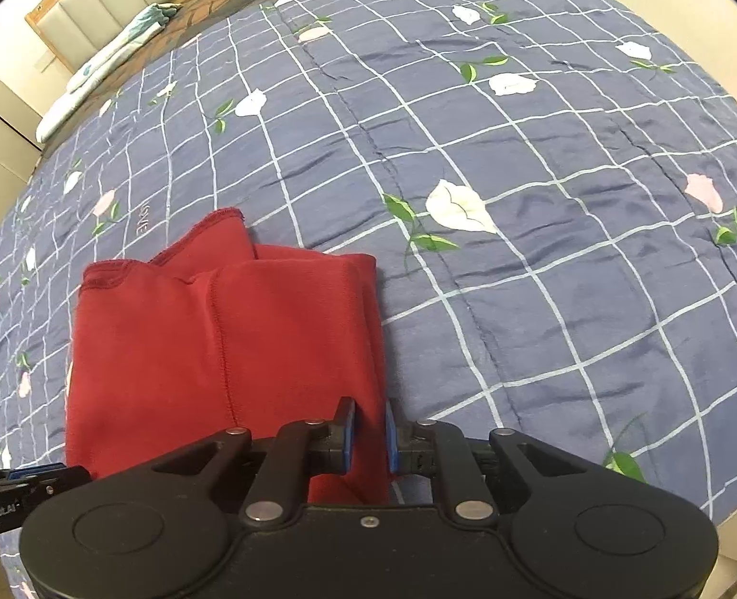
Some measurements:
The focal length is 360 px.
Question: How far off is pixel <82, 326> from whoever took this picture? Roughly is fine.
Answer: Approx. 22 cm

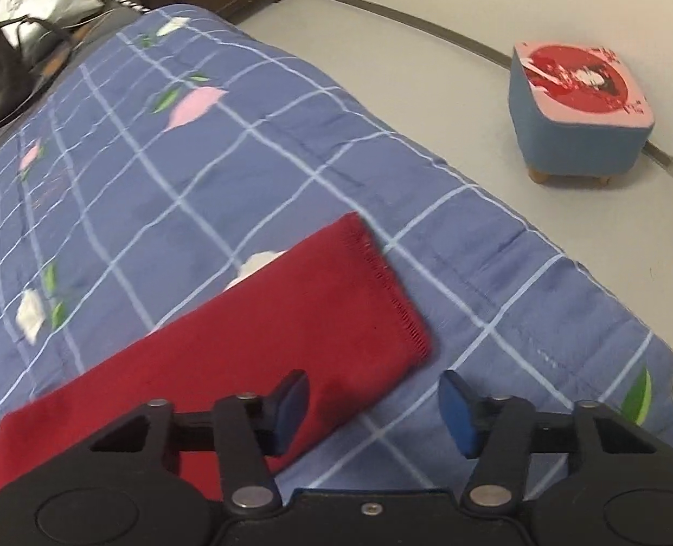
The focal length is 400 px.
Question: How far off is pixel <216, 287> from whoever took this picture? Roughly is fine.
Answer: Approx. 21 cm

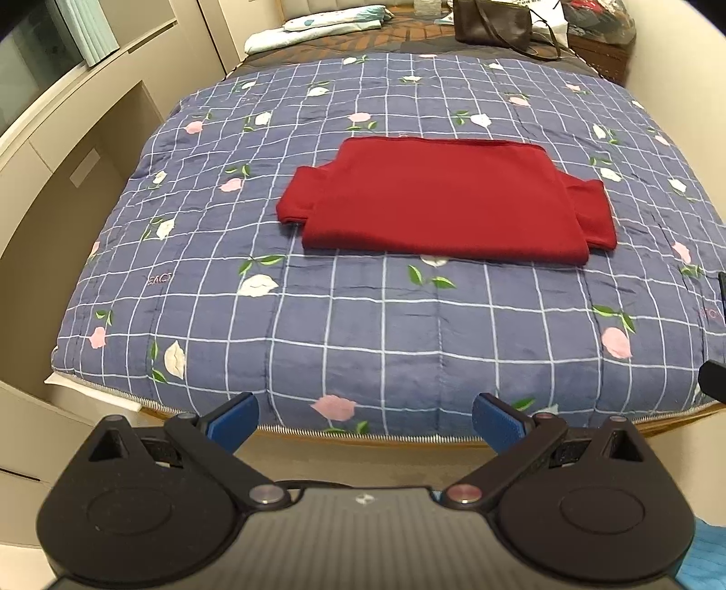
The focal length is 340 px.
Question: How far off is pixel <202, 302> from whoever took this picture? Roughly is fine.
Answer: Approx. 46 cm

